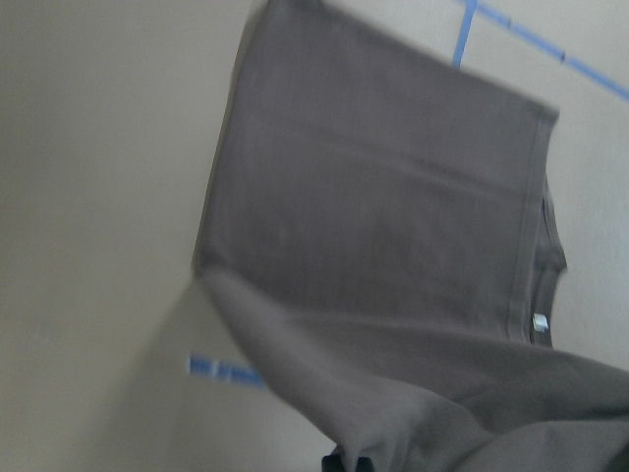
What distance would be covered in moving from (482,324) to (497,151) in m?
0.175

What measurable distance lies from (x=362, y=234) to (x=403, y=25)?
204 millimetres

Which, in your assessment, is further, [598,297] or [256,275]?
[598,297]

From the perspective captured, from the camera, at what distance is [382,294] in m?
0.419

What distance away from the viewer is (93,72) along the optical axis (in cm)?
34.5

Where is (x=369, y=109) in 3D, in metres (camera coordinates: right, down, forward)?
(0.050, -0.118, 0.420)

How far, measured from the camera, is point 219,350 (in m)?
0.371

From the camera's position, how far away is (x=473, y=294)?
452mm

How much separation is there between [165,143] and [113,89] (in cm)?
5.4

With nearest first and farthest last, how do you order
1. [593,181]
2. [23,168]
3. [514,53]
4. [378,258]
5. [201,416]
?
[23,168]
[201,416]
[378,258]
[514,53]
[593,181]

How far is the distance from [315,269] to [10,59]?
27.9 cm

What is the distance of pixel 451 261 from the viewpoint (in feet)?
1.460

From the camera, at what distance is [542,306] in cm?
47.9

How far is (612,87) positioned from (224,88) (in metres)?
0.443

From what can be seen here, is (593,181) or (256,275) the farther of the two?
(593,181)

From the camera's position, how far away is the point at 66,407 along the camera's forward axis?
33.3 cm

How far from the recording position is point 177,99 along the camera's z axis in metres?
0.365

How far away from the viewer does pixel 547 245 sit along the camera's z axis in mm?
484

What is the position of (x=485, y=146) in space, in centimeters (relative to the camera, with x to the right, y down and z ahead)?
(17.1, -9.4, 46.1)

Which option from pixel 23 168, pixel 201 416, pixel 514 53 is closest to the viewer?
pixel 23 168

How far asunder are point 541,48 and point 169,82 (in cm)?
38.7

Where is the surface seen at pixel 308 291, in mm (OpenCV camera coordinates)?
(-6, 46, 394)

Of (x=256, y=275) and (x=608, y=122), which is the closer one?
(x=256, y=275)
